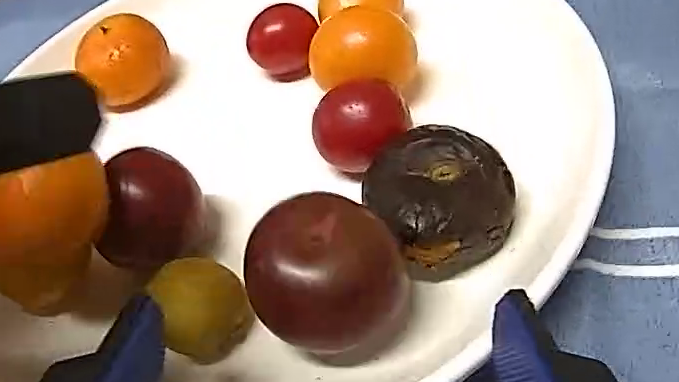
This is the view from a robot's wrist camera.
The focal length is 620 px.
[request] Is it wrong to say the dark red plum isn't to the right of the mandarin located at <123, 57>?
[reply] yes
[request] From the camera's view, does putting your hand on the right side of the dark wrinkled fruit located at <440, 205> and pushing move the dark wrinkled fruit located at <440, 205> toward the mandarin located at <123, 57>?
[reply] yes
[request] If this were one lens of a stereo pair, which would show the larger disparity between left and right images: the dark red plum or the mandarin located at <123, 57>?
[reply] the dark red plum
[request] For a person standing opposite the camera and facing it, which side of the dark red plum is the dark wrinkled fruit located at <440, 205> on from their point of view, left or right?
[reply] left
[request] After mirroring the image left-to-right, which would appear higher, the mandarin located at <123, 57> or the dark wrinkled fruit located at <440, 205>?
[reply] the mandarin
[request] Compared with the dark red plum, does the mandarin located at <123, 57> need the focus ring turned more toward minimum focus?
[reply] no
